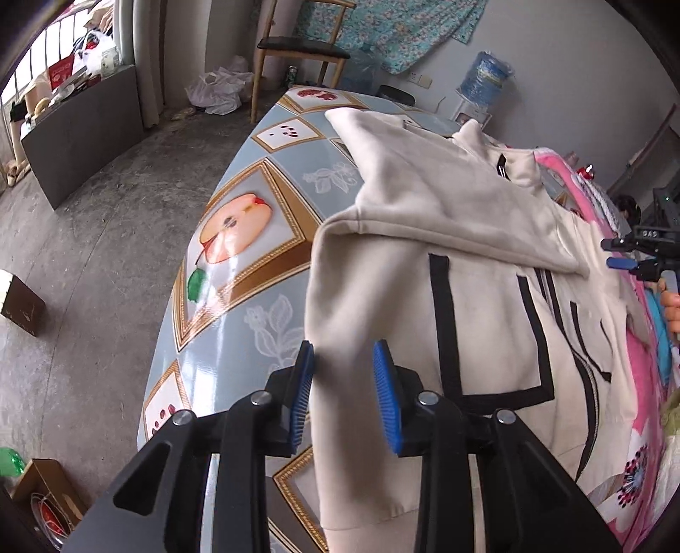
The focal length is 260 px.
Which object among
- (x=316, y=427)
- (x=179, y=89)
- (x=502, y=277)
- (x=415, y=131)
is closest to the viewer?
(x=316, y=427)

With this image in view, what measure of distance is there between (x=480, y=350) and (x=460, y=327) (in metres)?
0.02

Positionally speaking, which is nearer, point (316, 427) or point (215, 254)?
point (316, 427)

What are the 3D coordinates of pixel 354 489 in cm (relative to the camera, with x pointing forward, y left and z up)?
(9.9, -0.7, -9.9)

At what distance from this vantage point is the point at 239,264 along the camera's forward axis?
16.2 cm

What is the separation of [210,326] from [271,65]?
5.443 ft

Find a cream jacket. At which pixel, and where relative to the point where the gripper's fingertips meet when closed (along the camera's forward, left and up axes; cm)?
(459, 272), offset (6.0, -9.5, 4.5)

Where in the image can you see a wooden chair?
(298, 47)

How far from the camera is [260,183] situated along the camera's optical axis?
0.662ft

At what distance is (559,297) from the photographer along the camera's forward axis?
0.22 metres

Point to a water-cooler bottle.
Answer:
[485,77]

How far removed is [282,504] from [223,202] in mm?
221

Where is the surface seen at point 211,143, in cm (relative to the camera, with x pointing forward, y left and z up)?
(88.2, 53.8, 59.8)

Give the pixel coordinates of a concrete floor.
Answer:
(94, 238)

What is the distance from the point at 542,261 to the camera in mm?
222

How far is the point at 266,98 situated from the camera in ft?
4.04

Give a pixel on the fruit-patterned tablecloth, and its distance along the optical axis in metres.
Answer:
(238, 238), 0.173 metres

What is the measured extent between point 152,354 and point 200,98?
3.972 ft

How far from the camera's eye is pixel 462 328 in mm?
165

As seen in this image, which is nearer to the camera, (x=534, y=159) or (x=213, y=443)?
(x=213, y=443)

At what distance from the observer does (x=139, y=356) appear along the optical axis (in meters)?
0.48

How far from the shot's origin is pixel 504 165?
1.098ft
